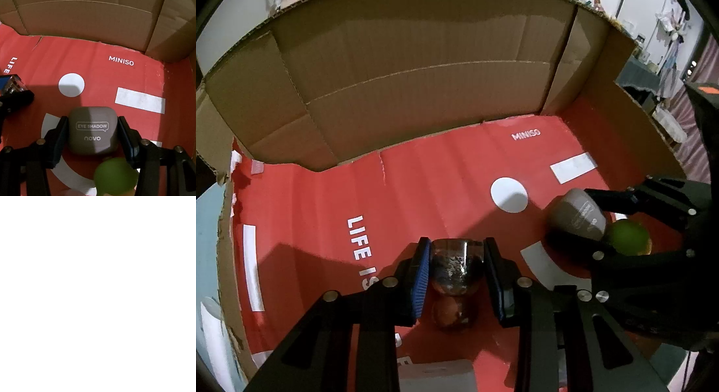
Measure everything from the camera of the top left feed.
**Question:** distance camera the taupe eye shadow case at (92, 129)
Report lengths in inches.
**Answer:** roughly 4.1 inches

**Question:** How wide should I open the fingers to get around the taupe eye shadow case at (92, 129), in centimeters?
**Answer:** roughly 4.4 centimeters

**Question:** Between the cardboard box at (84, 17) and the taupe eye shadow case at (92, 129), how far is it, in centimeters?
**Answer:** roughly 13.5 centimeters

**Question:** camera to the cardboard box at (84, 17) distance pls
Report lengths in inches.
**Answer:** roughly 5.5 inches

